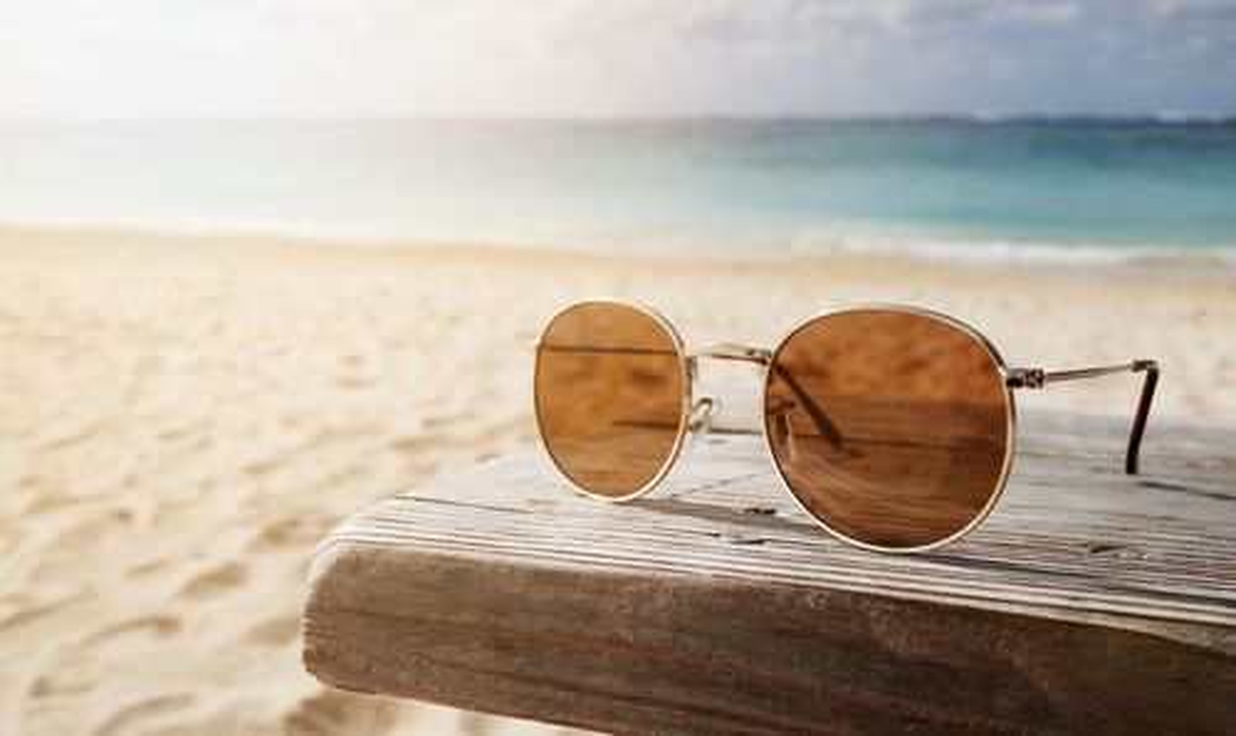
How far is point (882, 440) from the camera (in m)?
0.330
